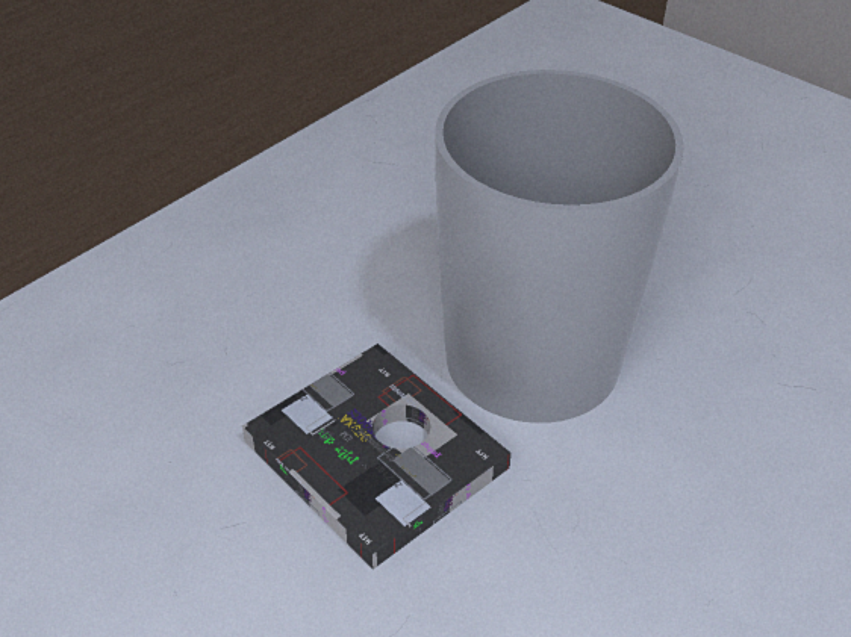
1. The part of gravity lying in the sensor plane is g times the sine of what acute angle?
About 47°.
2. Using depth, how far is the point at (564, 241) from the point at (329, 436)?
About 112 millimeters.
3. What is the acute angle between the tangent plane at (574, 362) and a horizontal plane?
About 86°.
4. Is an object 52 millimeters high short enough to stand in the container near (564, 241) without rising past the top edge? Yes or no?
Yes.
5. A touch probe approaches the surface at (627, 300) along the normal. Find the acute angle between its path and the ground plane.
About 4°.
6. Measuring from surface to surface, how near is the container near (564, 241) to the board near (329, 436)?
About 11 millimeters.
